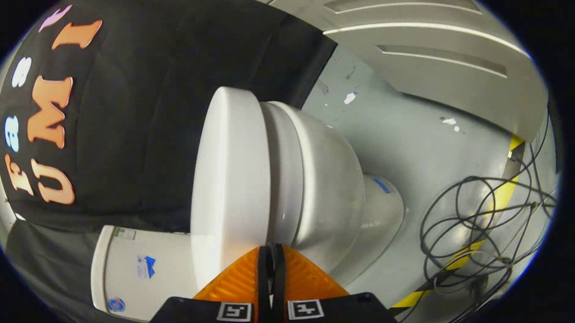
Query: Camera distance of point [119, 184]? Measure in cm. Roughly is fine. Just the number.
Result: 81
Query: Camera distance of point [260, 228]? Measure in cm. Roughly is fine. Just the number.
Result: 14
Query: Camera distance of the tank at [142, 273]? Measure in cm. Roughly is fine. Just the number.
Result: 33
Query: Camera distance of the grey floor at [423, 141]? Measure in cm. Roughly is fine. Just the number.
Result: 41
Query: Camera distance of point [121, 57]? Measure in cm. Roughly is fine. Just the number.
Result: 52
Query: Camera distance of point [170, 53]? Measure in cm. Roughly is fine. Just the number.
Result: 63
